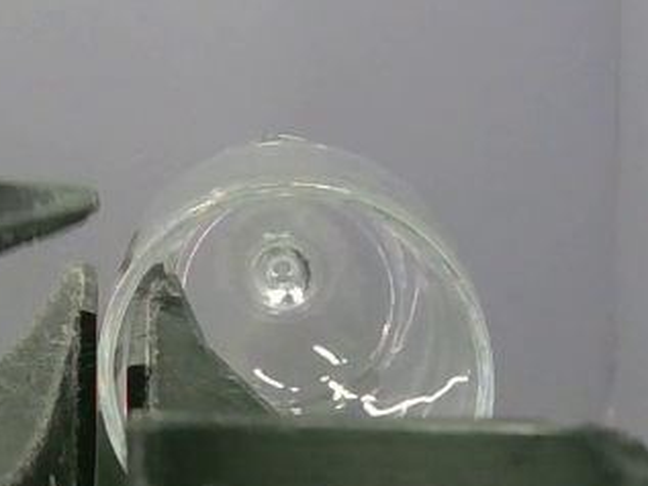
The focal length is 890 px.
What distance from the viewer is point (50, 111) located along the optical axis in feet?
1.993

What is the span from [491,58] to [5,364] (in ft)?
2.365

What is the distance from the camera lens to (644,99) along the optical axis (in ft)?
2.721

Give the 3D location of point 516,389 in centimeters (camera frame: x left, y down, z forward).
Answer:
(-17.0, 13.3, 87.2)

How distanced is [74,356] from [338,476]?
0.073 m

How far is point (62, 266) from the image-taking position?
0.635 metres

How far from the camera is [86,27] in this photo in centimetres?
60.8

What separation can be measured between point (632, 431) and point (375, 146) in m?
0.396

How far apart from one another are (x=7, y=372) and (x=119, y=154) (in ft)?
1.844

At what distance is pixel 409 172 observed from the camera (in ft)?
2.502

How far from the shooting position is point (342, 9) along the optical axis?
69.9 centimetres

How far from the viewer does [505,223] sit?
822 millimetres

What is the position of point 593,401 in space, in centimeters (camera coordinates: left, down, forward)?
(-25.2, 15.0, 92.3)

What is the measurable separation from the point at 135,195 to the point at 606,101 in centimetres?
44.3

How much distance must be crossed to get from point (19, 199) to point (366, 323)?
0.114 meters

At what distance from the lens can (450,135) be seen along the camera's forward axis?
77.4 centimetres

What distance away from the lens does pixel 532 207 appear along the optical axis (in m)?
0.833

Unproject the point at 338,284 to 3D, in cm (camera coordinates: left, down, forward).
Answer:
(-0.2, 0.8, 18.5)
